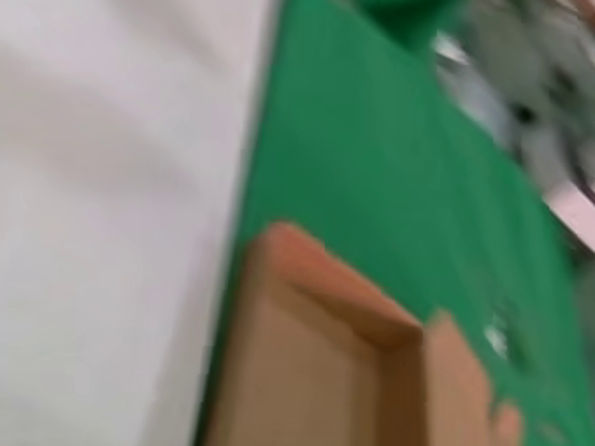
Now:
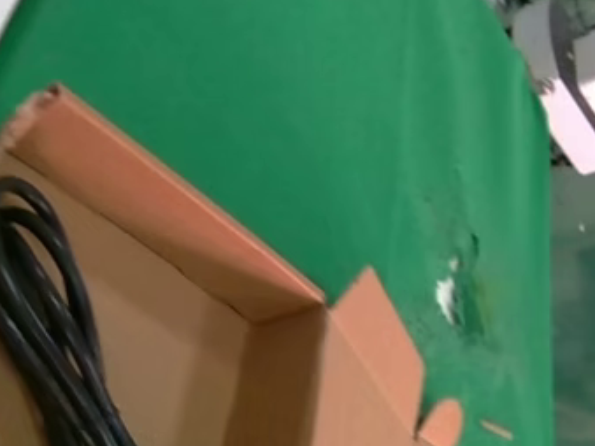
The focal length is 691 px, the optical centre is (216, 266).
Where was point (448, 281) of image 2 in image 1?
[495, 331]
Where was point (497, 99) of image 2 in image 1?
[513, 206]
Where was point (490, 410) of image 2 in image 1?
[544, 419]
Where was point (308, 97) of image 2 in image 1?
[386, 216]
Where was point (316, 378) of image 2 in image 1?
[425, 367]
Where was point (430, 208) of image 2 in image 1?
[476, 282]
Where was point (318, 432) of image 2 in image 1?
[432, 396]
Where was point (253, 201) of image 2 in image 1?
[366, 278]
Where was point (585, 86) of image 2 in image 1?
out of view
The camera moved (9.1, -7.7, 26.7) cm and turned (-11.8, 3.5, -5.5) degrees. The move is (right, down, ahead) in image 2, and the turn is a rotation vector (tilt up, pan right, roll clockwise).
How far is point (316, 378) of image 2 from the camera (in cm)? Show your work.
In image 1: (425, 367)
Lens distortion: small
Corrected for the turn = (425, 367) rotated by (11.8, -3.5, 5.5) degrees = (374, 241)
Shift in y = 241 - 378 = -137 px
Pixels from centre = 241 - 266 = -25 px
Depth = (focal length × move down - pixels from centre × move ahead) / shift = (691 × (-7.7) - (-25) × 26.7) / (-137) = (-5320.7 - (-667.5)) / (-137) = -4653.2 / (-137) = 34.0 cm
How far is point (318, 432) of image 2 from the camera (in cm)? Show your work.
In image 1: (432, 396)
Lens distortion: small
Corrected for the turn = (432, 396) rotated by (11.8, -3.5, 5.5) degrees = (376, 269)
Shift in y = 269 - 432 = -163 px
Pixels from centre = 269 - 266 = 3 px
Depth = (focal length × move down - pixels from centre × move ahead) / shift = (691 × (-7.7) - 3 × 26.7) / (-163) = (-5320.7 - 80.1) / (-163) = -5400.8 / (-163) = 33.1 cm
